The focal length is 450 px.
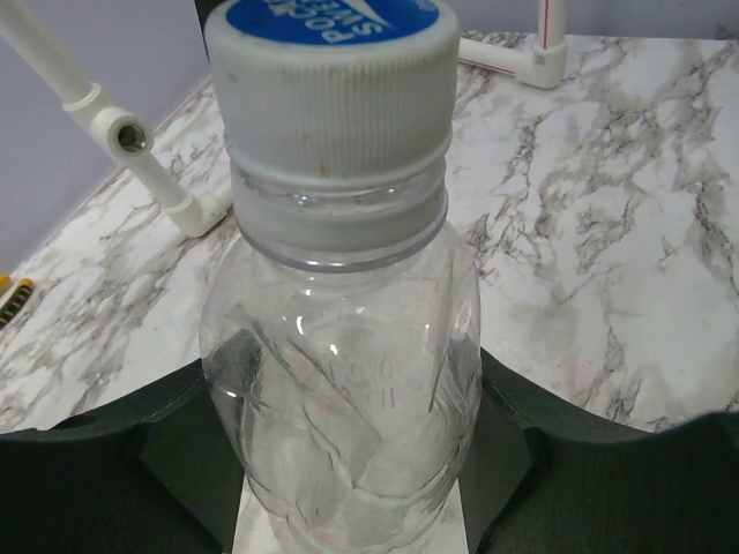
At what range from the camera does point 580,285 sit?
1.167 ft

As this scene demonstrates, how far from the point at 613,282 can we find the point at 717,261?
7.6 cm

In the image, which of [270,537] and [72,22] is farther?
[72,22]

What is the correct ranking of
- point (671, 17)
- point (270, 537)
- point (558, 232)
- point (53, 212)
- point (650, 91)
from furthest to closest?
point (53, 212)
point (671, 17)
point (650, 91)
point (558, 232)
point (270, 537)

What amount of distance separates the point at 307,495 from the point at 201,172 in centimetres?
55.5

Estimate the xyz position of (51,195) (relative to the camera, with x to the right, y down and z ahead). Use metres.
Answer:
(-0.415, -0.112, 0.577)

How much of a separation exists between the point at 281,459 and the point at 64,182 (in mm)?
658

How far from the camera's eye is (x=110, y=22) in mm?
582

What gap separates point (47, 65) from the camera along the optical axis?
32.4 cm

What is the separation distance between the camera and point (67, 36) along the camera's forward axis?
1.798 ft

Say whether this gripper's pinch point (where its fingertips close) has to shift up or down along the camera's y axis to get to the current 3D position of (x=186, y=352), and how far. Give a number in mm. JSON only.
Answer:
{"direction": "down", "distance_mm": 45}

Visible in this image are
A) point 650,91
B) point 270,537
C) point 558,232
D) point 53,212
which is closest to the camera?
point 270,537

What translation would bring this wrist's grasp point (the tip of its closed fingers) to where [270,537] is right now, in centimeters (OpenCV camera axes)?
(-6.3, 15.5, 15.7)

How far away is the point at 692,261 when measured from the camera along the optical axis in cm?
34.4

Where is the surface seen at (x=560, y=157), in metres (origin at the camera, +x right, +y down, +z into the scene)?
(0.181, -0.121, 0.436)

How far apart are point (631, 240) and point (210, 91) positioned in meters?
0.608

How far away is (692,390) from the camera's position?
0.295 meters

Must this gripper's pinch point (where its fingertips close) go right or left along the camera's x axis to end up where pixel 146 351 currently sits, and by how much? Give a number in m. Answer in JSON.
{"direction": "left", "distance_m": 0.208}

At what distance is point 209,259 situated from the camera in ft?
1.555

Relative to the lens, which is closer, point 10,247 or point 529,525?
point 529,525

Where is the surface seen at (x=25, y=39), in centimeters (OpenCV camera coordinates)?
(-24.0, -16.7, 30.9)

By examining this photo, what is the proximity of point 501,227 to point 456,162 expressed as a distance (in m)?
0.101

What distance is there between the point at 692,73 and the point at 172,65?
2.198 feet

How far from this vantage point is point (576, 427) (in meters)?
0.071

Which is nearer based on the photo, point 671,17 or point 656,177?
point 656,177

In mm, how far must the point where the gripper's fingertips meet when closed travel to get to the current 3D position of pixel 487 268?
260

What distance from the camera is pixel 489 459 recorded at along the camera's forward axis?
3.59 inches
